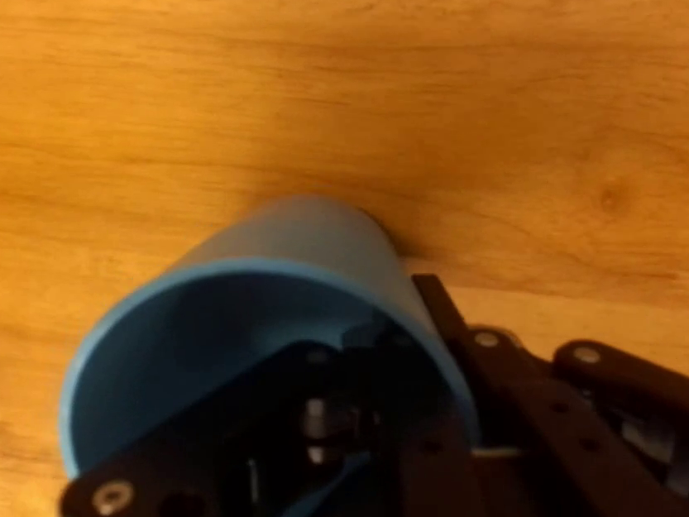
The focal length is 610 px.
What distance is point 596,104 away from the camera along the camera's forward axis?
169 millimetres

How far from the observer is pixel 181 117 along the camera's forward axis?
18.2 centimetres

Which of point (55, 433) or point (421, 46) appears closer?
point (421, 46)

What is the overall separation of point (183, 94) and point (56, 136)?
45mm

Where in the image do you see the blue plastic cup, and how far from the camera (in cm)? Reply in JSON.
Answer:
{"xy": [264, 303], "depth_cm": 19.2}

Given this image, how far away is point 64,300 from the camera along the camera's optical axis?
21.0 cm

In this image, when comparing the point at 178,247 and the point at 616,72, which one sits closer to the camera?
the point at 616,72

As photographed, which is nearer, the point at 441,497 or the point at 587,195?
the point at 441,497

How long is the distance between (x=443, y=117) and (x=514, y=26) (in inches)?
1.16

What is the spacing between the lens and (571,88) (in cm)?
16.9

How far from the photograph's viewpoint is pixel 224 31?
17.2 centimetres

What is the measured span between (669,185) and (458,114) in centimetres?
6.2

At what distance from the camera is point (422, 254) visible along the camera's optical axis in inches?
7.48

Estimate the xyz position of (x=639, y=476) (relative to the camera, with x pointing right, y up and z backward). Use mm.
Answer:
(38, -28, -82)

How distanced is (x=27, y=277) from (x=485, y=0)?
0.173 m

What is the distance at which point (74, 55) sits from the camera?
0.178 meters

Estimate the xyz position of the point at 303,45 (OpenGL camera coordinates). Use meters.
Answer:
(-0.012, 0.061, -0.171)

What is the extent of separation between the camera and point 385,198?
18.5 cm
